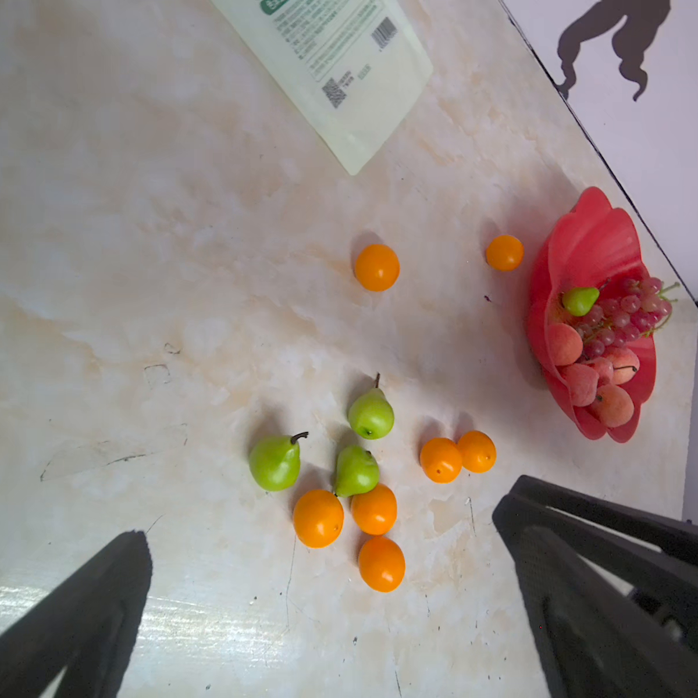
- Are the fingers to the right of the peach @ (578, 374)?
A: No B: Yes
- A
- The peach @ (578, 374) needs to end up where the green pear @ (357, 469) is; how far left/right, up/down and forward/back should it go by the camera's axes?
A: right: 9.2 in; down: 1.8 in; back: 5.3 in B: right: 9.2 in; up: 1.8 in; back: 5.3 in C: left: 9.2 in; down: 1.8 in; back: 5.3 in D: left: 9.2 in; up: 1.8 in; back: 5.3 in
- C
